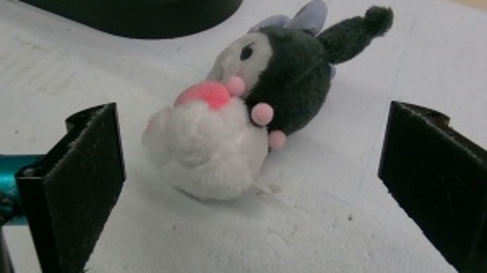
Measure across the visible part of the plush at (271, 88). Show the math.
Physical size ≈ 5.5 cm
Edge pixels: (229, 46), (307, 124)
Size in pixels = √((307 − 229)² + (124 − 46)²) = 110 px
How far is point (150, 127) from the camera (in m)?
0.17
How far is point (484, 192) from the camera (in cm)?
7.0
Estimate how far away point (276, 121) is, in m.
0.17
